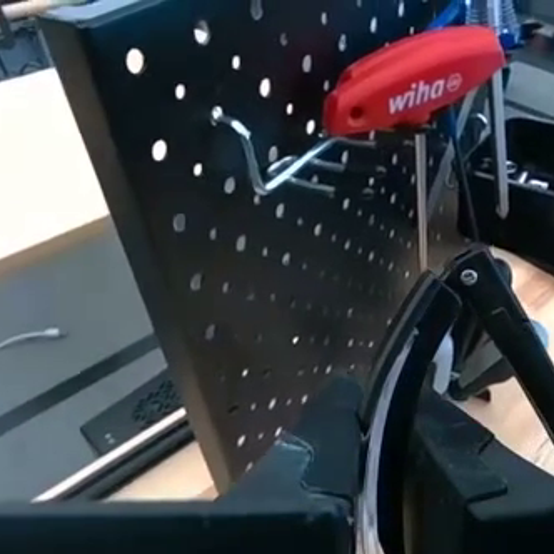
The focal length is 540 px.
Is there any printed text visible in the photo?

Yes, printed text is visible.

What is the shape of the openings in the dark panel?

Round

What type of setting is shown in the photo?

A workshop or workbench area

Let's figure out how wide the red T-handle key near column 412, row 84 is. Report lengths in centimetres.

3.3 cm, roughly.

